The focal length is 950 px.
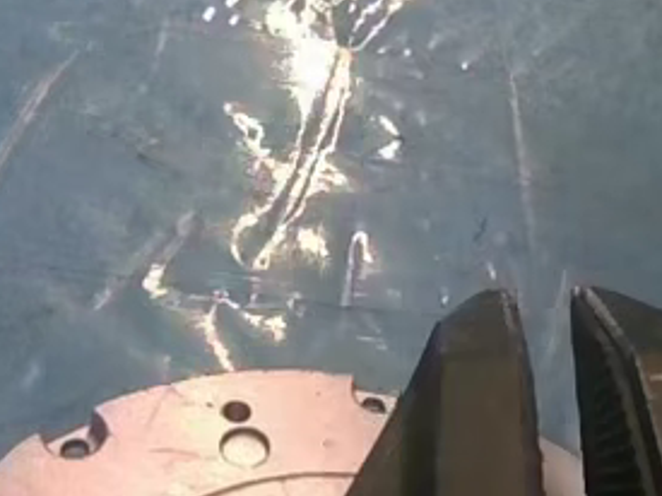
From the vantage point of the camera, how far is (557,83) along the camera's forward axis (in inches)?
9.73

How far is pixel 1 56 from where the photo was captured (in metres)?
0.21

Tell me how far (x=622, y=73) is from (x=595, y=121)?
0.03m

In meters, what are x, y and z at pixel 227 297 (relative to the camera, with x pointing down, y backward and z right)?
(0.009, -0.173, -0.018)

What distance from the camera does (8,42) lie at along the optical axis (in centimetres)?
21.5

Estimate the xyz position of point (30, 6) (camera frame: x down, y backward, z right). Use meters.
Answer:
(-0.056, -0.226, -0.069)

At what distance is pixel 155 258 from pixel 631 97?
0.14m

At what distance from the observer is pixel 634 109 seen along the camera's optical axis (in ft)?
0.81

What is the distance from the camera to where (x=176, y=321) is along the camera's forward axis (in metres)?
0.17

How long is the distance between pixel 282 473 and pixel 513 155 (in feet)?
0.43

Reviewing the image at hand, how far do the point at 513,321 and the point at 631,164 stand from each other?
0.15 meters

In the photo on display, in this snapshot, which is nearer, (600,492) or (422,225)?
(600,492)

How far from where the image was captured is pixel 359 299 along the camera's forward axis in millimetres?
178

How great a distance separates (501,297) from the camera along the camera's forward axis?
3.62 inches

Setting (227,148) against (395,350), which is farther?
(227,148)

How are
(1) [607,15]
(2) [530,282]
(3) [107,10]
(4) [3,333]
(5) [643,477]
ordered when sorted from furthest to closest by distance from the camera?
(1) [607,15] > (3) [107,10] > (2) [530,282] > (4) [3,333] > (5) [643,477]

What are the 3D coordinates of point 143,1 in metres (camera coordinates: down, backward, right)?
(-0.060, -0.236, -0.045)

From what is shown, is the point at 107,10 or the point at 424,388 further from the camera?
the point at 107,10

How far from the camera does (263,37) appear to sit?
23.6 centimetres

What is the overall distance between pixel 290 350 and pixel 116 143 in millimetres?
62

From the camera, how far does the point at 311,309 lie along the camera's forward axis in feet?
0.57

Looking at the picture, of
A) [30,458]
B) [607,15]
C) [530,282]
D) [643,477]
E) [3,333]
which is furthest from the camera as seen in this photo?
[607,15]
